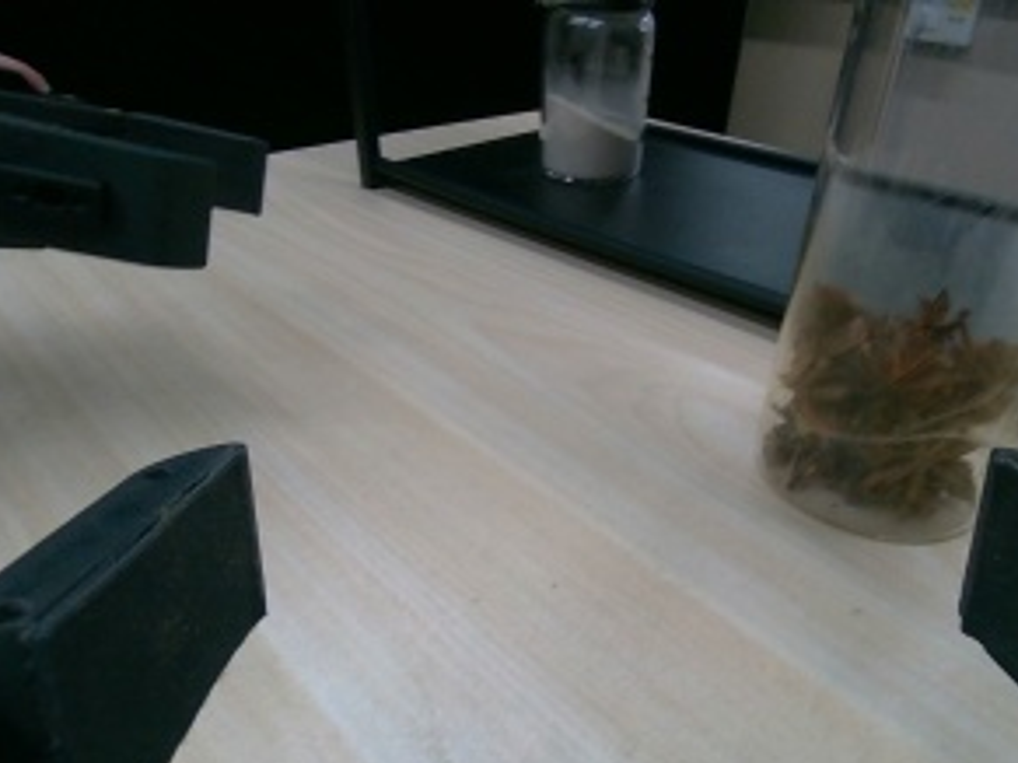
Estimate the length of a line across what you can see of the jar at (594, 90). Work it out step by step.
True size ≈ 5.7 cm
Edge pixels: (545, 89), (650, 93)
Apparent size = √((650 - 545)² + (93 - 89)²) = 105 px
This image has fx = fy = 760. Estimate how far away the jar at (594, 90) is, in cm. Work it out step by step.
Distance from the camera = focal length · true size / apparent size = 760 · 5.7 / 105 = 41.3 cm
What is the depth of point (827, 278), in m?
0.18
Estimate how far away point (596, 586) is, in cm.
18.2
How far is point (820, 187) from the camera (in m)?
0.18
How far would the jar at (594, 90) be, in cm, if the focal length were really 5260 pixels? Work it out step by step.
Distance from the camera = focal length · true size / apparent size = 5260 · 5.7 / 105 = 285.5 cm
